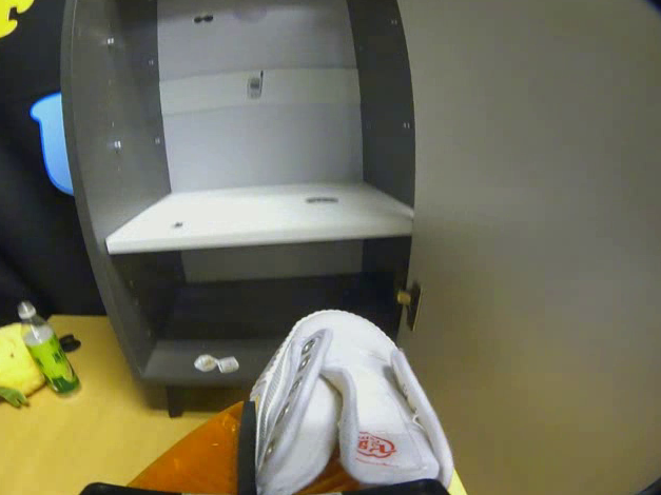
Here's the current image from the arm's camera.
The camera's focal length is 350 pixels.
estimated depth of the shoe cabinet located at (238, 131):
55.5 cm
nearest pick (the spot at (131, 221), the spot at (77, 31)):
the spot at (77, 31)
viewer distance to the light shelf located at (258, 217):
41.5 cm
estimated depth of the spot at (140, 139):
42.9 cm
